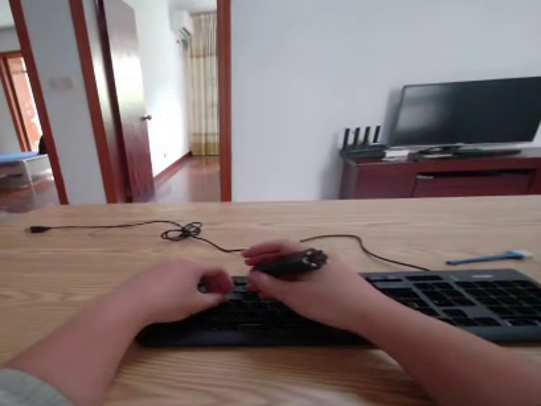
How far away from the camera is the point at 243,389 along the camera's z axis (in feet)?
0.995

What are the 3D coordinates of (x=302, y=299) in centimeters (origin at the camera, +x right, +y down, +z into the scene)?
(2.8, 10.8, 35.3)

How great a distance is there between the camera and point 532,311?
1.469ft

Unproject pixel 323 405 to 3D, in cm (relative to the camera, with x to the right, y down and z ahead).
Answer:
(4.2, 20.0, 29.7)

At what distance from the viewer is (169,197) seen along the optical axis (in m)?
4.498

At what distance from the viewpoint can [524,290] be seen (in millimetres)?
493

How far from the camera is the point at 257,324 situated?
391mm

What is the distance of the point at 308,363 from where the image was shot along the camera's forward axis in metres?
0.347

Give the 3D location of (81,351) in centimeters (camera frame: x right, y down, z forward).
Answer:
(-13.6, 14.3, 26.1)

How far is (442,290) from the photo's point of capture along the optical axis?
18.80 inches

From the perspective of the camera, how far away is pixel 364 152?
2.651 meters

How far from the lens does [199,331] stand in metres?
0.374
